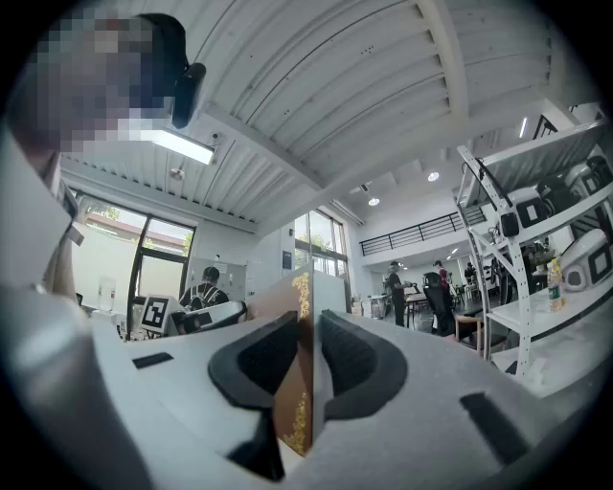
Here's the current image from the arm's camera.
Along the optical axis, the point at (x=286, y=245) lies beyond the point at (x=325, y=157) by 2.27m.
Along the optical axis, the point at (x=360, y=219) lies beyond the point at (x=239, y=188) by 5.53m.
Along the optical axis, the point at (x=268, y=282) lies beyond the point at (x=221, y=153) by 1.72m.
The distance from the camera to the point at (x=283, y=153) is 1.52m.
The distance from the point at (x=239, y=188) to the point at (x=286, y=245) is 2.13m.
